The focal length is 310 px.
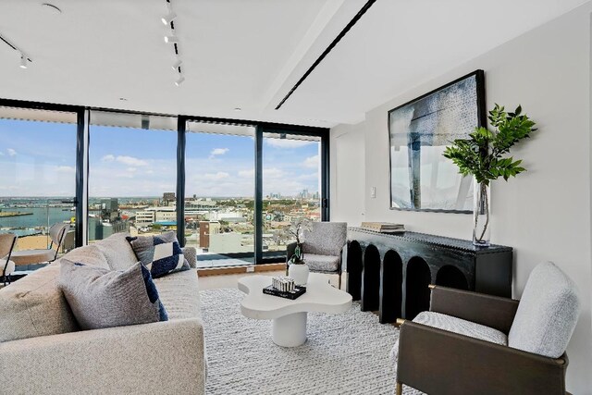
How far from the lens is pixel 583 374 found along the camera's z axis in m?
1.79

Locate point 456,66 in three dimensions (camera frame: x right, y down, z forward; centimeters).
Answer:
(137, -112, 265)

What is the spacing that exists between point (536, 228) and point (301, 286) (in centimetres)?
172

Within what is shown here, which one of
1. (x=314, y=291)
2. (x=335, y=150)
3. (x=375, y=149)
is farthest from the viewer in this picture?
(x=335, y=150)

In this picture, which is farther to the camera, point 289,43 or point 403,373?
point 289,43

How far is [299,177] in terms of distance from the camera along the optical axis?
5516 millimetres

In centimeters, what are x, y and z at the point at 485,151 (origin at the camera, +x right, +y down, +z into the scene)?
(141, -35, 232)

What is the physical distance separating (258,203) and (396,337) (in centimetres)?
311

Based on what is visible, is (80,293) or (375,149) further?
(375,149)

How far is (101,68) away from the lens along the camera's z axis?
2.97 metres

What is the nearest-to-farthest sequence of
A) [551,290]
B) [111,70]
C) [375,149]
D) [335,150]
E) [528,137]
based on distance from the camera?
[551,290], [528,137], [111,70], [375,149], [335,150]

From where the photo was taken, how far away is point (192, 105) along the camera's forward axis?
13.9ft

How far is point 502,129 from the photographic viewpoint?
2.12 metres

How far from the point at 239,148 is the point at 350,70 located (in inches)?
109

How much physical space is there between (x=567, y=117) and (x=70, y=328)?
289cm

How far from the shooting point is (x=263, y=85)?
11.2ft

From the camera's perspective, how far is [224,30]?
2270 mm

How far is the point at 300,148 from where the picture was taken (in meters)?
5.56

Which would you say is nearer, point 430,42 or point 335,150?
point 430,42

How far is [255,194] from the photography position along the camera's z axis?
5160 millimetres

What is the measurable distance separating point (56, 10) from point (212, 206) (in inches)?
130

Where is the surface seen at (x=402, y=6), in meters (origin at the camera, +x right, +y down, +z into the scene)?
(0.64, -1.15, 1.86)

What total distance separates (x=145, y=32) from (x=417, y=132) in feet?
8.17
